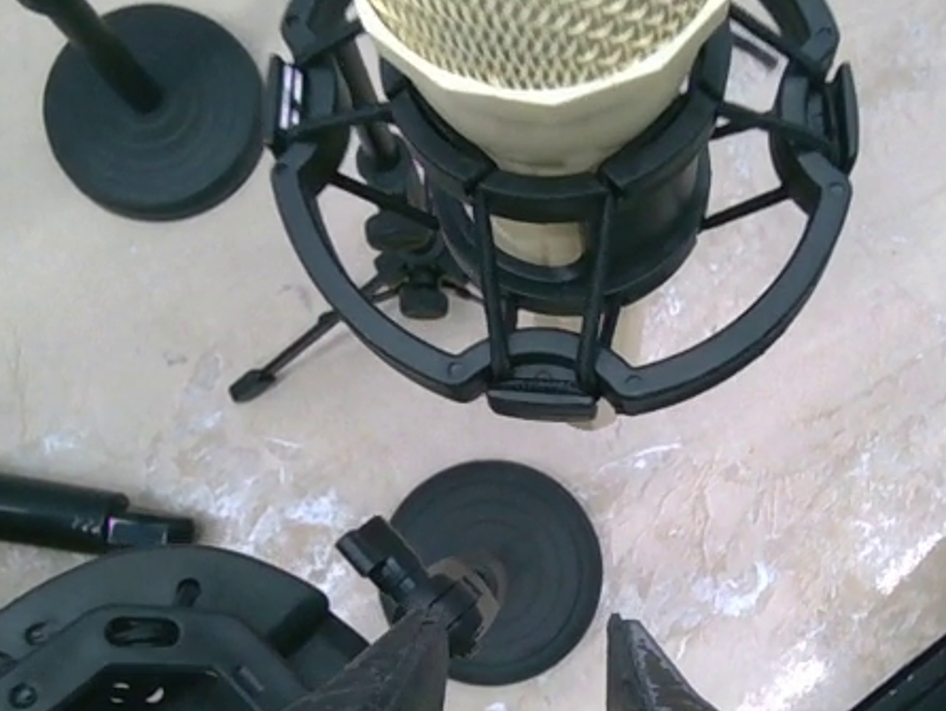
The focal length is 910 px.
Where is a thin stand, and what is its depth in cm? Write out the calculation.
Position in the image: (153, 90)
Opposite edges: (44, 106), (236, 40)
Size in pixels = sqrt((236 - 44)**2 + (106 - 40)**2) = 203 px
True size ~ 10.1 cm
Distance = focal length * true size / size in pixels = 910 * 10.1 / 203 = 45.3 cm
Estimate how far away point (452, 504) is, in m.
0.453
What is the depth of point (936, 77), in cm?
48.2
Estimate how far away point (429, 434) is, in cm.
46.0
